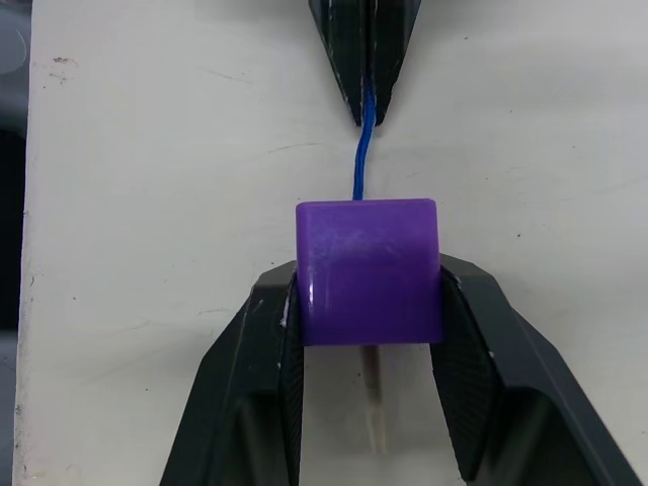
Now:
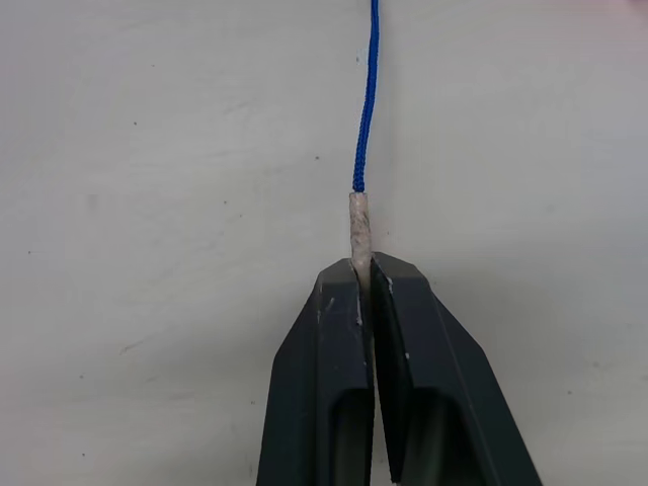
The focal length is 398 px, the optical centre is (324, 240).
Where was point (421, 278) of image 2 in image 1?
on the gripper
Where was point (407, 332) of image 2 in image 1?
on the gripper
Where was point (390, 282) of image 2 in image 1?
on the gripper
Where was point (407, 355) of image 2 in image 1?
on the gripper
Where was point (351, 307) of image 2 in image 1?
on the gripper
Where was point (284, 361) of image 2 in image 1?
on the gripper
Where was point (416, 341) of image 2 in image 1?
on the gripper
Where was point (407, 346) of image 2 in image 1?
on the gripper
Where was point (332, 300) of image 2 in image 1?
on the gripper
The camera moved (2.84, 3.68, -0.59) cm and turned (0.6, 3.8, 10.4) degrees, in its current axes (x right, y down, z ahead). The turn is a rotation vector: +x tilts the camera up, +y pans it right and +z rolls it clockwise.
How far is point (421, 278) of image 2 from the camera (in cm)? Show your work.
Same point in image 1: it moves with the camera, so can't triangulate
Depth ≈ 7.8 cm
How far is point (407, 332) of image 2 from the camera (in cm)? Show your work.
Same point in image 1: it moves with the camera, so can't triangulate
Depth ≈ 6.6 cm
